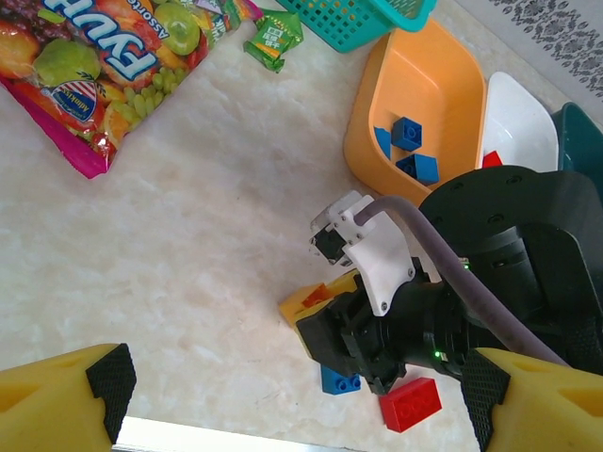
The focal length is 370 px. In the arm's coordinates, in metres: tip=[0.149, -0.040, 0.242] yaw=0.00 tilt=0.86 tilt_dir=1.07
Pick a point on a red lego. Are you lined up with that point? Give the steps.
Red lego: at (413, 402)
Spot straight below the gripper: (150, 341)
Error right in the image ≈ 0.256 m
Error up in the image ≈ -0.060 m
Image right, in the arm's axes = (cos(yaw), sin(yaw)) = (cos(0.00), sin(0.00)) = (1.000, 0.000)
Image up, in the arm's axes = (-sin(yaw), cos(yaw)) = (0.000, 1.000)
Move = error right * image right + error up * image up = 0.256 * (1.000, 0.000) + (-0.060) * (0.000, 1.000) = (0.256, -0.060) m
New position = tip + move = (0.149, -0.040) + (0.256, -0.060) = (0.405, -0.100) m
Length of the move = sqrt(0.256^2 + (-0.060)^2) = 0.263 m
Lined up (within 0.02 m)? 0.263 >= 0.02, so no
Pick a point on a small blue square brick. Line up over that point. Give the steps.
Small blue square brick: at (407, 132)
Spot straight below the gripper: (150, 341)
Error right in the image ≈ 0.268 m
Error up in the image ≈ 0.246 m
Image right, in the arm's axes = (cos(yaw), sin(yaw)) = (cos(0.00), sin(0.00)) = (1.000, 0.000)
Image up, in the arm's axes = (-sin(yaw), cos(yaw)) = (0.000, 1.000)
Move = error right * image right + error up * image up = 0.268 * (1.000, 0.000) + 0.246 * (0.000, 1.000) = (0.268, 0.246) m
New position = tip + move = (0.149, -0.040) + (0.268, 0.246) = (0.417, 0.206) m
Length of the move = sqrt(0.268^2 + 0.246^2) = 0.364 m
Lined up to begin with (within 0.02 m)? 0.364 >= 0.02, so no
